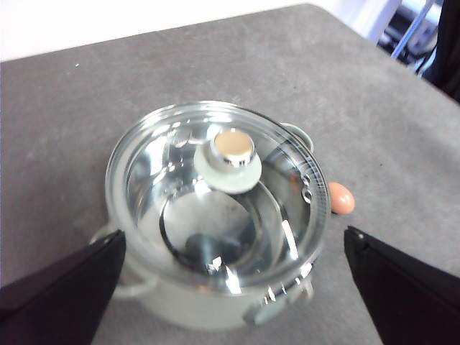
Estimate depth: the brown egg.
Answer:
It's 51.0 centimetres away.
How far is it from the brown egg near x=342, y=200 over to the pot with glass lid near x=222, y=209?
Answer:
Best guess: 19.5 centimetres.
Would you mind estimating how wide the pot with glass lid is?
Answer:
Just about 22.4 centimetres.
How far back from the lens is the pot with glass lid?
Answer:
45.1 centimetres, roughly.
